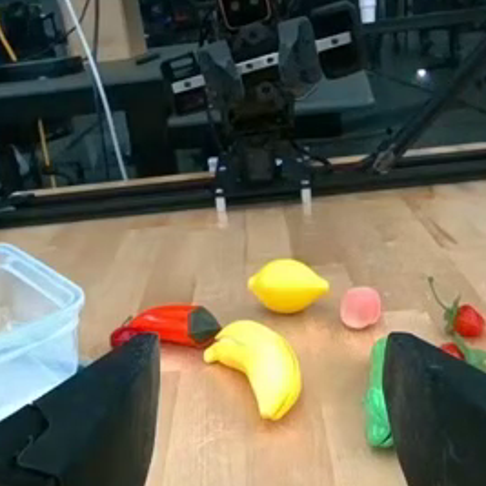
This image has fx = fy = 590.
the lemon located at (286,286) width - 4.6 cm
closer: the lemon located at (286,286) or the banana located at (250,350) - The banana
